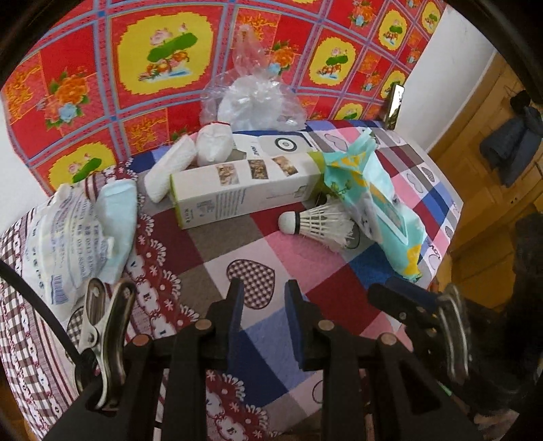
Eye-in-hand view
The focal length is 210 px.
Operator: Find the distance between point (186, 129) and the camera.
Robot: ~27.2 cm.
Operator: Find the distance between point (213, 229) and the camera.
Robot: ~22.5 cm.
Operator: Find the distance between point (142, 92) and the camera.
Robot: ~17.9 cm.
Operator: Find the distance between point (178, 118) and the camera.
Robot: ~24.8 cm.
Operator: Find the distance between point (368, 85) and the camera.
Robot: ~36.3 cm.
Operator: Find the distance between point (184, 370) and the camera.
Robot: ~5.2 cm.
